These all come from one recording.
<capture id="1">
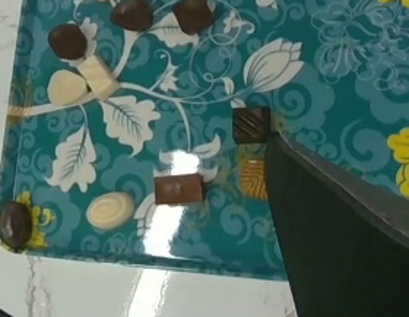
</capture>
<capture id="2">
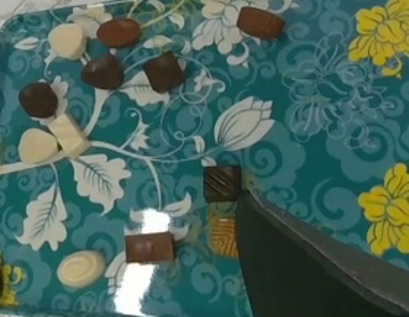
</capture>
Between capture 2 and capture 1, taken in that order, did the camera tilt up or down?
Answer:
down
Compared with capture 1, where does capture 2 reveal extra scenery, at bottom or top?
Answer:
top
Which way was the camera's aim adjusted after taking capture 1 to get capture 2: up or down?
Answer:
up
